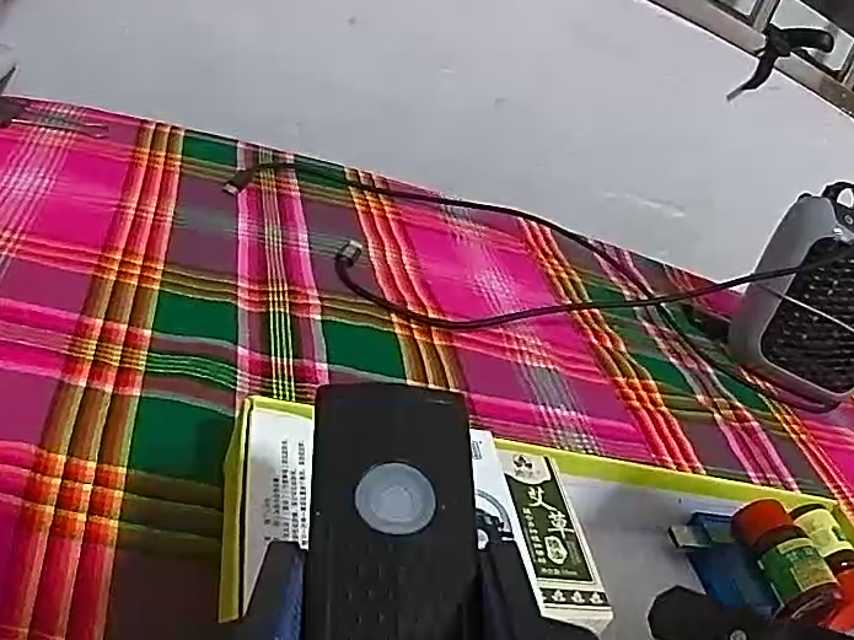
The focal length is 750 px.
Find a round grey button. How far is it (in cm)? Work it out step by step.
Location: (397, 498)
Endpoints: (354, 498), (435, 498)
Size in the image = 435 - 354 = 81 px
Actual size ≈ 1.3 cm
Depth = focal length × actual size / size in the image = 750 × 1.3 / 81 = 12.0 cm
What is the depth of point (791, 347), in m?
0.47
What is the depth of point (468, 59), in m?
0.62
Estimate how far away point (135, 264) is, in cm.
33.8
